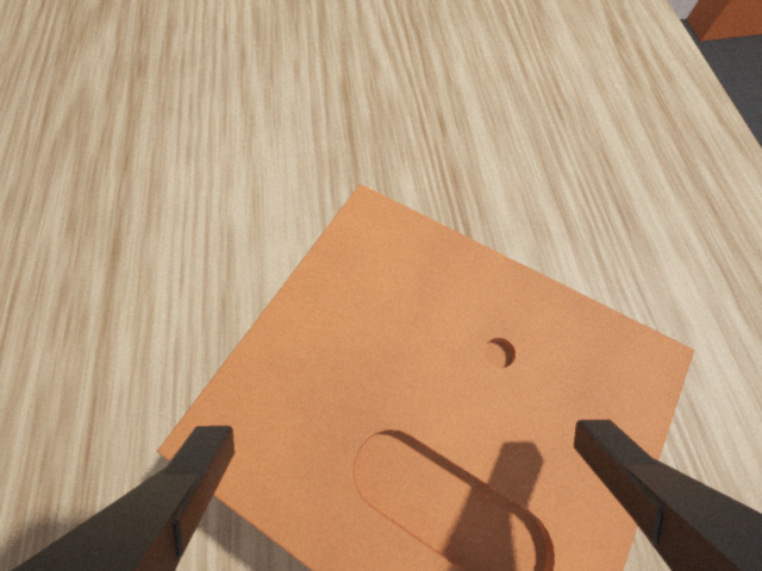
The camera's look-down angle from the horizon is 67 degrees.
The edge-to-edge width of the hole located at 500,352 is 10 mm.
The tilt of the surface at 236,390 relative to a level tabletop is 0 degrees.
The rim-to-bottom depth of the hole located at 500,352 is 4 mm.
